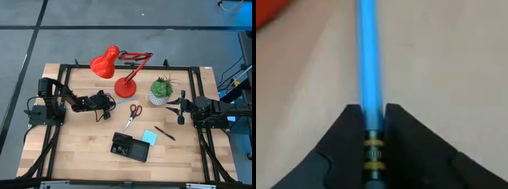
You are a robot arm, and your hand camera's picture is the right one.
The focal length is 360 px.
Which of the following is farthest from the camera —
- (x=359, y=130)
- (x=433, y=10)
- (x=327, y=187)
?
(x=433, y=10)

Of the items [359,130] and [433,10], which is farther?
[433,10]

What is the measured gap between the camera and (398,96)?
0.12 metres

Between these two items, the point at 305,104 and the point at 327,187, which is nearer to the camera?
the point at 327,187

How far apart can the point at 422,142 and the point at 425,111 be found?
3.5 centimetres

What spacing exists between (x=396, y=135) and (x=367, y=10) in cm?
6.2

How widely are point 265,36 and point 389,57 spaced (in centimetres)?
4.9

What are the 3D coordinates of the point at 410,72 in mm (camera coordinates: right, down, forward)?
(9, -8, 125)

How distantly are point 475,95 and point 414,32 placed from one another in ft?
0.11

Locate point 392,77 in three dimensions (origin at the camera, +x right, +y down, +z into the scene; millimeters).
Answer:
(3, -6, 124)

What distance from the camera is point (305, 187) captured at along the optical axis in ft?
0.20

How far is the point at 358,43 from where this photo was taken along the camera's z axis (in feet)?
0.43

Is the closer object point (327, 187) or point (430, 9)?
point (327, 187)

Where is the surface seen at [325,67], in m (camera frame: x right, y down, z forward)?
(-0.021, -0.009, 0.126)

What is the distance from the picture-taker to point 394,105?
10.9cm

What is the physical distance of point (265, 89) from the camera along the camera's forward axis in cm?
12.2

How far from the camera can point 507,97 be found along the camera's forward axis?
0.12 meters

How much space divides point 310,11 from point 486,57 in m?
0.07

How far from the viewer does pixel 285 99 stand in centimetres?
11.9

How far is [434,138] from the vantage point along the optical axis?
0.279 feet

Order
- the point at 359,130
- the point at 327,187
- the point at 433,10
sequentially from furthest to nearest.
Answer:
the point at 433,10 → the point at 359,130 → the point at 327,187

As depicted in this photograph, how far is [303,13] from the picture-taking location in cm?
14.1
